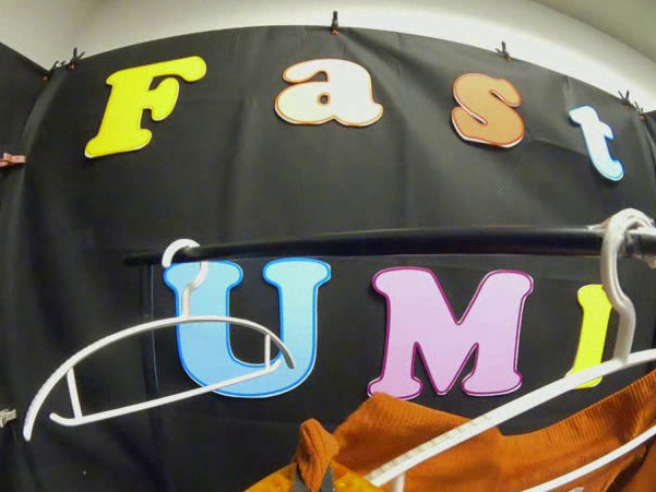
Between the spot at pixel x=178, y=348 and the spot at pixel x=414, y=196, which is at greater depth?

spot at pixel x=414, y=196

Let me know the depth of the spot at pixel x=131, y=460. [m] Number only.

0.56

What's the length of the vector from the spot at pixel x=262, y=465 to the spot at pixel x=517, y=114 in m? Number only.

1.14

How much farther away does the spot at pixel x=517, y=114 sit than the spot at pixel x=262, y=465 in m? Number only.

0.20

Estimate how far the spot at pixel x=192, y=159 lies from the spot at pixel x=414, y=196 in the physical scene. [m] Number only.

0.48

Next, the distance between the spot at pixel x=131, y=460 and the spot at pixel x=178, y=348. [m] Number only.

0.37

